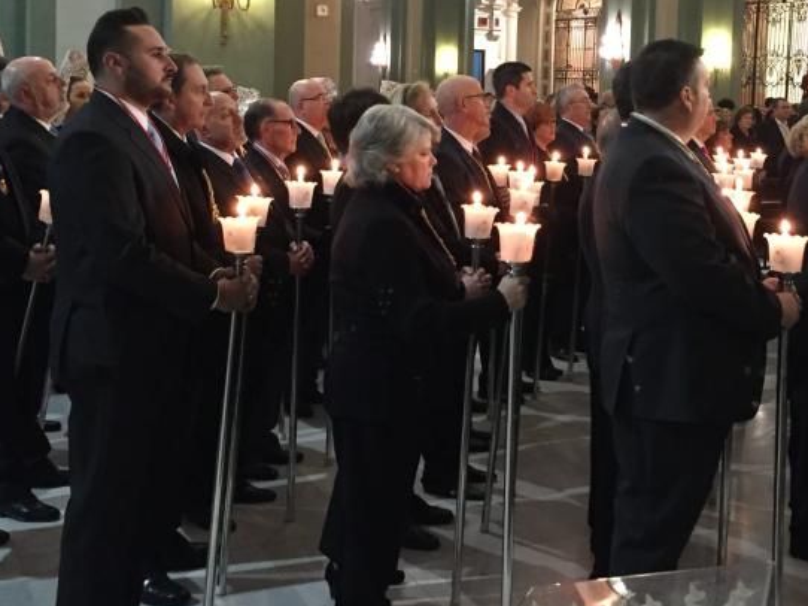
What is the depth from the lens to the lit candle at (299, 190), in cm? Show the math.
Opposite edges: (301, 165), (301, 211)
True size across the line of sight ~ 18.1 cm
Apparent size = 211 - 165 = 46 px
Focal length ~ 1070 px
Distance = focal length * true size / apparent size = 1070 * 18.1 / 46 = 421.0 cm
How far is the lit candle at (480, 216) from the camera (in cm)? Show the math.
Opposite edges: (479, 190), (479, 242)
True size across the line of sight ~ 16.0 cm
Apparent size = 242 - 190 = 52 px
Distance = focal length * true size / apparent size = 1070 * 16.0 / 52 = 329.2 cm
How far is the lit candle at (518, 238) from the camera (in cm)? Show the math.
Opposite edges: (519, 213), (519, 265)
True size across the line of sight ~ 15.5 cm
Apparent size = 265 - 213 = 52 px
Distance = focal length * true size / apparent size = 1070 * 15.5 / 52 = 318.9 cm
